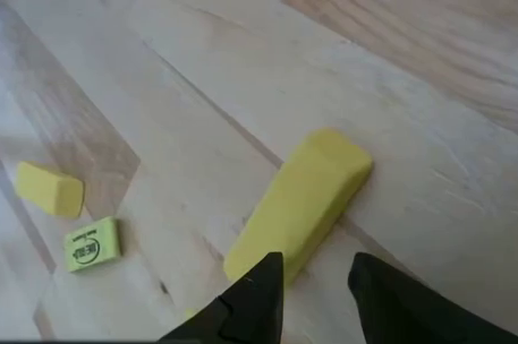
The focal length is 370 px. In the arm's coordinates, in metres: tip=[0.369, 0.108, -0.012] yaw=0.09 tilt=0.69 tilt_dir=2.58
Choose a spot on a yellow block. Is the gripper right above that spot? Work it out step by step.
Yellow block: pixel (299, 203)
Where the gripper would land: (333, 264)
Error right in the picture ~ -0.006 m
Error up in the picture ~ 0.020 m
Picture right, in the arm's axes = (cos(yaw), sin(yaw)) = (cos(0.09), sin(0.09)) = (0.996, 0.090)
Picture up, in the arm's axes = (-sin(yaw), cos(yaw)) = (-0.090, 0.996)
Move = error right * picture right + error up * picture up = -0.006 * (0.996, 0.090) + 0.020 * (-0.090, 0.996) = (-0.008, 0.019) m
Target = tip + move = (0.369, 0.108) + (-0.008, 0.019) = (0.361, 0.127) m
Length of the move = sqrt((-0.008)**2 + 0.019**2) = 0.021 m
Lined up (within 0.02 m)? 0.021 >= 0.02, so no
